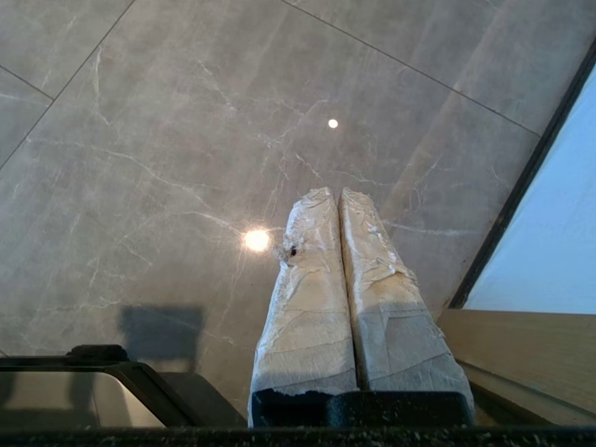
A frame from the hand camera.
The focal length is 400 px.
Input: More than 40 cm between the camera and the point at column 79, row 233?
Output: Yes
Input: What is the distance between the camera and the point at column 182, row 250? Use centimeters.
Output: 69.1 cm
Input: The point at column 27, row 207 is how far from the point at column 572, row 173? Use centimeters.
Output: 86.7 cm
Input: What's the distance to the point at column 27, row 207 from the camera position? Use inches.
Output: 28.2 in
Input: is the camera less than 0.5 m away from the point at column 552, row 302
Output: Yes
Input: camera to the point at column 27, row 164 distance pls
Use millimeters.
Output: 732 mm
